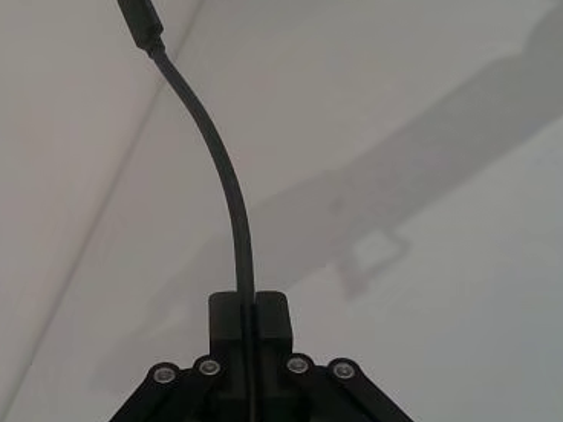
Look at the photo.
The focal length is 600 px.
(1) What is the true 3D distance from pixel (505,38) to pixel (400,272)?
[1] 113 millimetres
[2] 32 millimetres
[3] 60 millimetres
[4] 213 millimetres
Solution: 4
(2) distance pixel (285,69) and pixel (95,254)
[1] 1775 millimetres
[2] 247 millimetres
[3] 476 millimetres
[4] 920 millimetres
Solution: 2
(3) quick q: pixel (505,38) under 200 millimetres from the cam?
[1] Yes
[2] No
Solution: 2
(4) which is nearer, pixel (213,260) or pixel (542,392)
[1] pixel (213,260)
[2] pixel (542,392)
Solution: 2
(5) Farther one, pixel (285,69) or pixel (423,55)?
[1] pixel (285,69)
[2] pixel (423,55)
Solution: 1
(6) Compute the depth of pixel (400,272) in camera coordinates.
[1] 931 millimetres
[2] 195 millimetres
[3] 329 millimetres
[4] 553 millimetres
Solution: 3
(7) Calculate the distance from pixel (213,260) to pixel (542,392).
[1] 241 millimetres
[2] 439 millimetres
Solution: 1
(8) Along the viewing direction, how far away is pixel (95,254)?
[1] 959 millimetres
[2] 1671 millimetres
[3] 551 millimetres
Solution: 3
